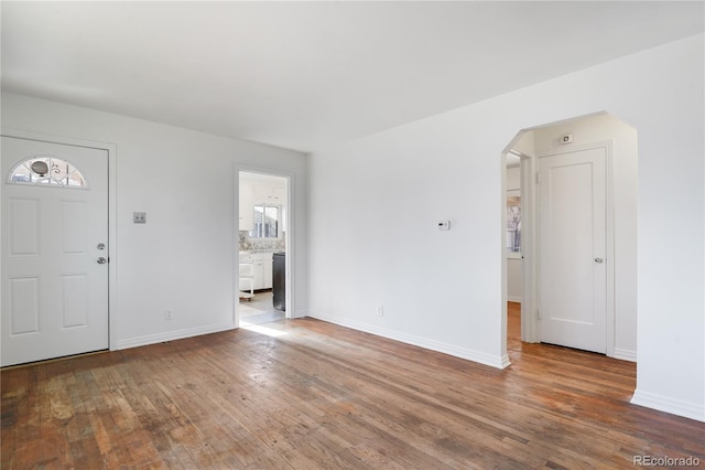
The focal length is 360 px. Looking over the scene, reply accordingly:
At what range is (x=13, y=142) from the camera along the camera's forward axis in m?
3.27

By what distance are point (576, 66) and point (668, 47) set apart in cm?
52

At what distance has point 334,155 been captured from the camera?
16.7ft

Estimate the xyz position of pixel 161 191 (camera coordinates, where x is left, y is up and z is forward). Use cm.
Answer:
(218, 50, 410)

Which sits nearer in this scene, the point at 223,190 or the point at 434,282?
the point at 434,282

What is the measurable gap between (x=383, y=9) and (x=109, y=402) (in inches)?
126

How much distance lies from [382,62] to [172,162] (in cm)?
282

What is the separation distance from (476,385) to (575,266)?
6.03 ft

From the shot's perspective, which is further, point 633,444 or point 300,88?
point 300,88

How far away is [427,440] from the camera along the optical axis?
6.91 feet

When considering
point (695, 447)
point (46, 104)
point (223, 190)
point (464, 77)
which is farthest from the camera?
point (223, 190)

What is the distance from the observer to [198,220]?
14.4 feet

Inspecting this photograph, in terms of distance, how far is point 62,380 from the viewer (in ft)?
9.89

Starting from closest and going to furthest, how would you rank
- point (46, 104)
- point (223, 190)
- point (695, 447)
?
point (695, 447) → point (46, 104) → point (223, 190)

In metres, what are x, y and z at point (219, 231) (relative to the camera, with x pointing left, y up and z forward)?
(1.69, 0.05, 4.58)

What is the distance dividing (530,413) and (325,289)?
3237mm

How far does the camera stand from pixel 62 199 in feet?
11.5

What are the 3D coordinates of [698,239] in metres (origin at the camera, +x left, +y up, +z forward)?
(-2.21, -0.03, 2.30)

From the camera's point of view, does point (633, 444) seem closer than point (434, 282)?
Yes

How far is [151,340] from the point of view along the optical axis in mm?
4016

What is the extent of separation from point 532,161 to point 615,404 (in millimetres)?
2504

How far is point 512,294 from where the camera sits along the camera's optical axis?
21.4 feet

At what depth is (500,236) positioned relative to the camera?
3268 mm
